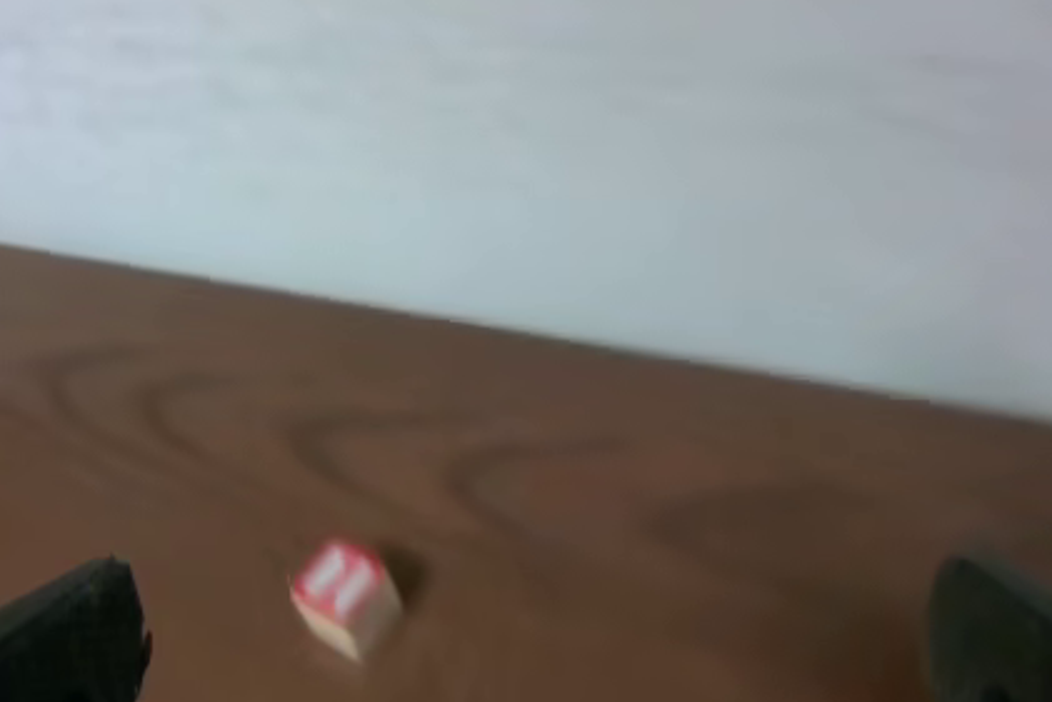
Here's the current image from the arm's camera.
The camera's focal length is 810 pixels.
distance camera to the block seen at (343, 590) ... 33 cm
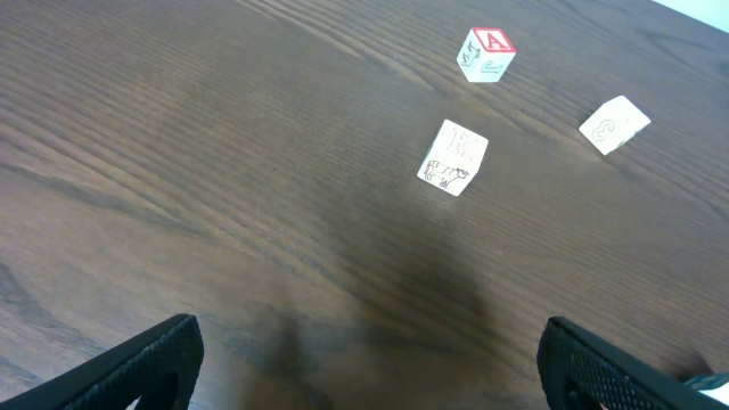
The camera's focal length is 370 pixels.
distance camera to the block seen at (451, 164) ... 22 cm
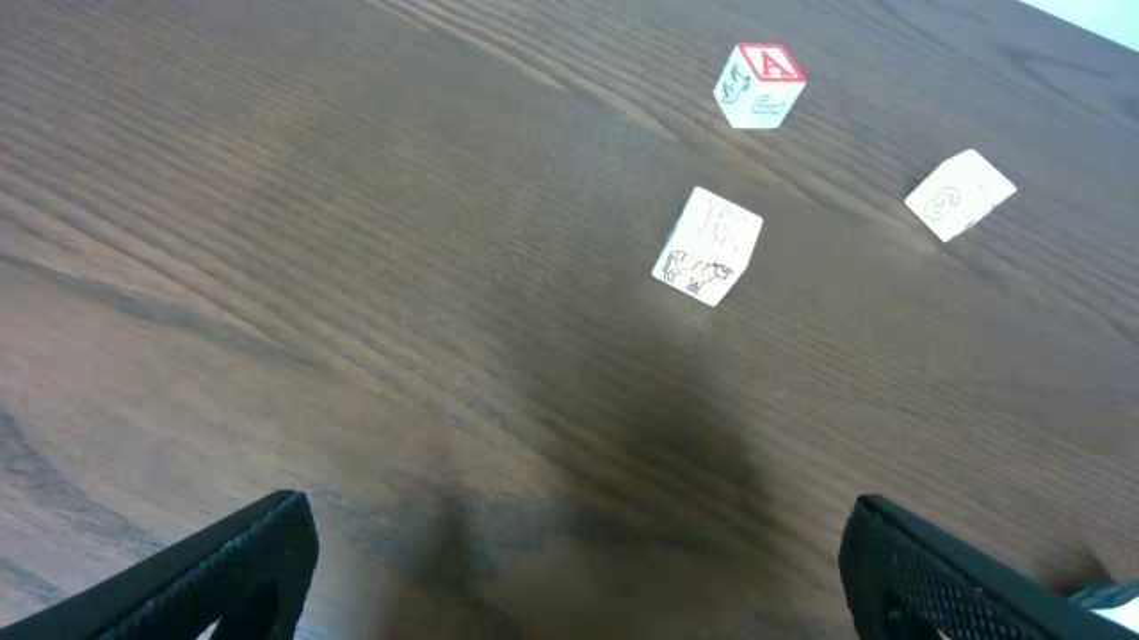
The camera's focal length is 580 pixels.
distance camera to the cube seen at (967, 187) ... 28 cm
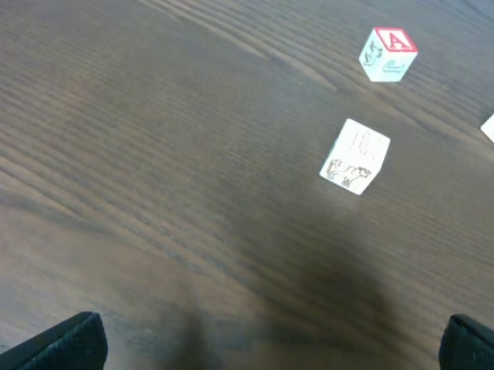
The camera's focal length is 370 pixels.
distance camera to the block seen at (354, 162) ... 22 cm
